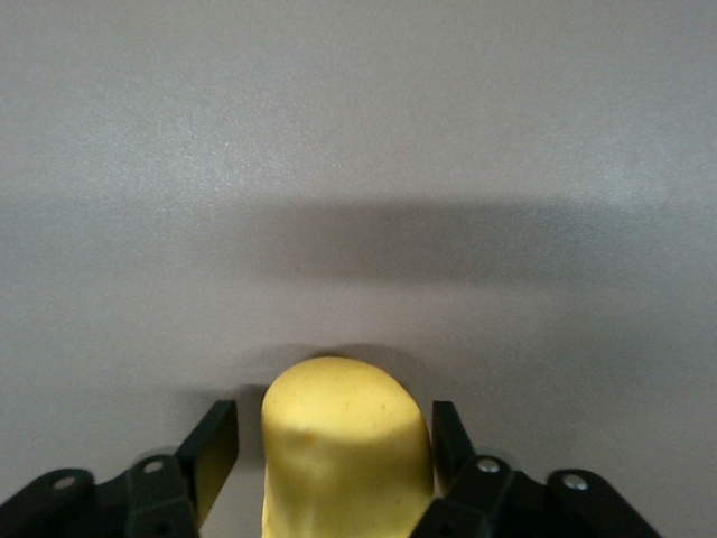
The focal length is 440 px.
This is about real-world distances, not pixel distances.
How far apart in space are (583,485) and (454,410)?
4.9 centimetres

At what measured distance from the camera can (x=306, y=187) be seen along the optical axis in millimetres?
143

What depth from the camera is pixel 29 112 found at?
0.142m

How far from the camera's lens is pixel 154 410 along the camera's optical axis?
0.506 ft

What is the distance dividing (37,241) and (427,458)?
0.487 ft

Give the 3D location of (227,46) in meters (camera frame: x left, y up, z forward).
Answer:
(0.043, 0.072, 0.137)

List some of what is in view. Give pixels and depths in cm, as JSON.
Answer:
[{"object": "potato", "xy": [348, 450], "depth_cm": 12.3}]

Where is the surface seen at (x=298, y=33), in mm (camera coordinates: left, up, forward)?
(20, 76, 137)

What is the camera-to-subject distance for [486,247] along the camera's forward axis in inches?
5.76

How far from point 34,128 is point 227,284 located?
81 mm

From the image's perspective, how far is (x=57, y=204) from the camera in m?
0.145

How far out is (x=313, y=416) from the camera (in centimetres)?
12.7

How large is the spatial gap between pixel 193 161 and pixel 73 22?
57 millimetres

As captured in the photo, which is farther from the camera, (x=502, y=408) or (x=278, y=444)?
(x=502, y=408)

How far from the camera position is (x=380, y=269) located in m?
0.147

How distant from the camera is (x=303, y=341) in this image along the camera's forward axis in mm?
150

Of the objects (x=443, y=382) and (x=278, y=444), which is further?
(x=443, y=382)
